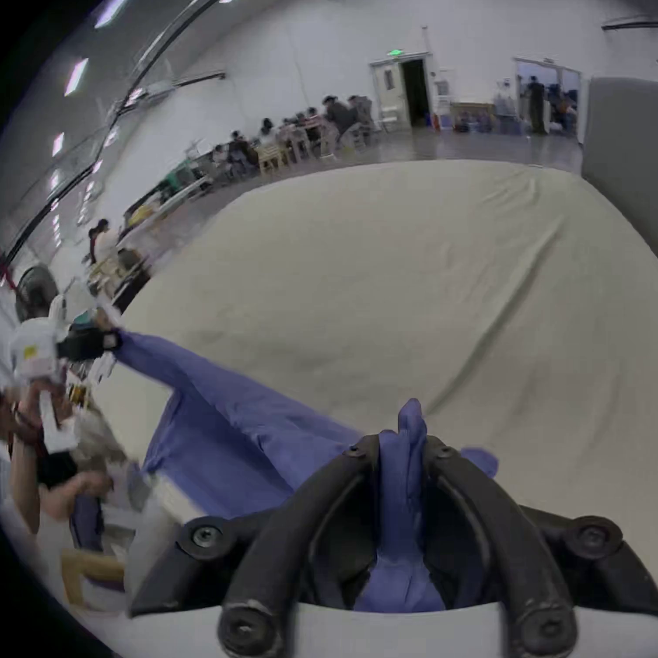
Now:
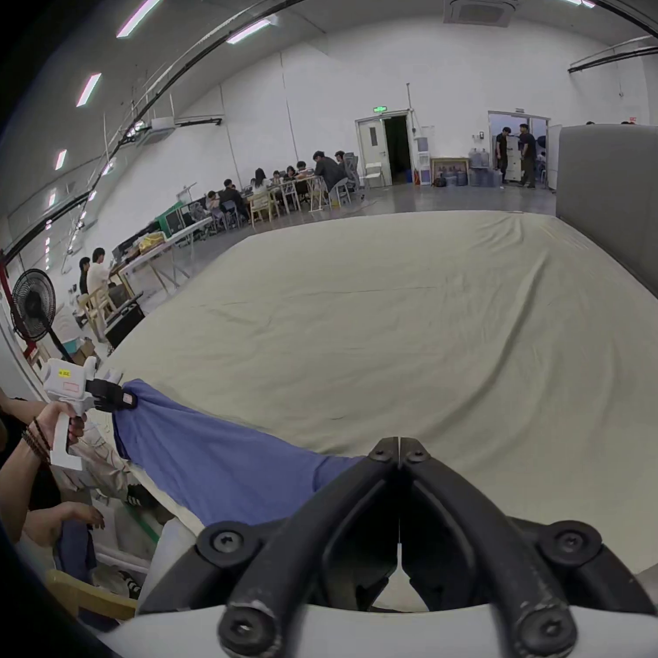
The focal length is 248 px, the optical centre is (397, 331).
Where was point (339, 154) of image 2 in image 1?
[352, 99]
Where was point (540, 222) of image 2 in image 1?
[559, 180]
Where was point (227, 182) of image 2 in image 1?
[235, 133]
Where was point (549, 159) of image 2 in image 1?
[580, 114]
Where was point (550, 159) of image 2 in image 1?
[580, 114]
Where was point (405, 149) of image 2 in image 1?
[423, 93]
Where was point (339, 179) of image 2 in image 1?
[351, 124]
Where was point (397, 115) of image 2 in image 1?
[414, 58]
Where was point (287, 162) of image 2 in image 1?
[297, 109]
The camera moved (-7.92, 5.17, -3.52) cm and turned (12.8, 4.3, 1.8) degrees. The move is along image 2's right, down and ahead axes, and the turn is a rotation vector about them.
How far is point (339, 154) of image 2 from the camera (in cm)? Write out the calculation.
Same point in image 1: (352, 99)
Lens distortion: too large to triangulate
Depth by eye: about 428.2 cm
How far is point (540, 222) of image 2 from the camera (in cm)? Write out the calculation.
Same point in image 1: (559, 180)
Lens distortion: too large to triangulate
Depth by eye: about 101.0 cm
